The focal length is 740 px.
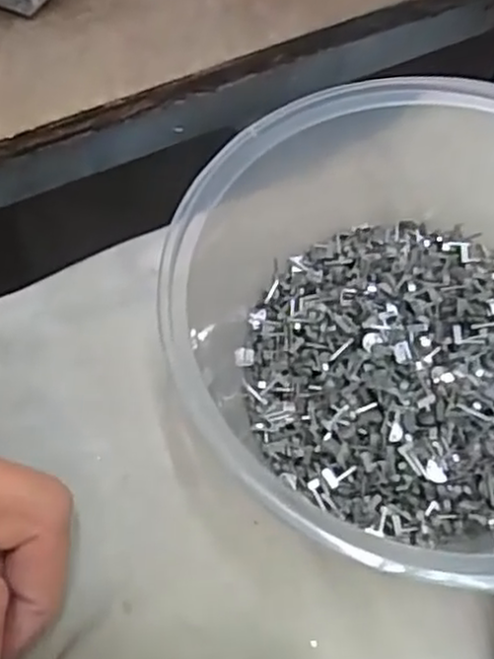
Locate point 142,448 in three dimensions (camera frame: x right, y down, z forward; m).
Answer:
(-0.034, 0.038, 0.245)

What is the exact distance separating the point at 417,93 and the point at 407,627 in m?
0.156

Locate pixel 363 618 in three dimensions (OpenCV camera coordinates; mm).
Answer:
(33, 82, 224)

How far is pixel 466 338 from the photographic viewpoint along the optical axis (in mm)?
232

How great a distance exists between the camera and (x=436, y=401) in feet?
0.741

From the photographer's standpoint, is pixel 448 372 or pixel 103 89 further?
pixel 103 89

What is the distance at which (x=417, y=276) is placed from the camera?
241 mm

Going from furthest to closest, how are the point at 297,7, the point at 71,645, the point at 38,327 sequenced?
the point at 297,7
the point at 38,327
the point at 71,645

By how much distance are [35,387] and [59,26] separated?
5.99 inches

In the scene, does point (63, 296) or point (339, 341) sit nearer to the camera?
point (339, 341)

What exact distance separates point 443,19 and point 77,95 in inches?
7.42

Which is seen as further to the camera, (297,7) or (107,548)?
(297,7)

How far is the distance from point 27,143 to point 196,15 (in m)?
0.089

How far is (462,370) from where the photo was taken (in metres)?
0.230

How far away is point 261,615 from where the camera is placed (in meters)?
0.222

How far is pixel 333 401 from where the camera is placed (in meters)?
0.235

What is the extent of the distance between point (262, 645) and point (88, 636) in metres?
0.050

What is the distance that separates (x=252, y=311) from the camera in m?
0.251

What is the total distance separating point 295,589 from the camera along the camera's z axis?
226 mm

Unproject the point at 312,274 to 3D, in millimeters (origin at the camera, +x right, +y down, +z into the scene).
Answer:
(22, -19, 253)

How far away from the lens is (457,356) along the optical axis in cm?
23.1

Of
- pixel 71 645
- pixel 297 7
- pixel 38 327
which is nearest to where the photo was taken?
pixel 71 645

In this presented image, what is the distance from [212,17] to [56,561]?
21.5cm
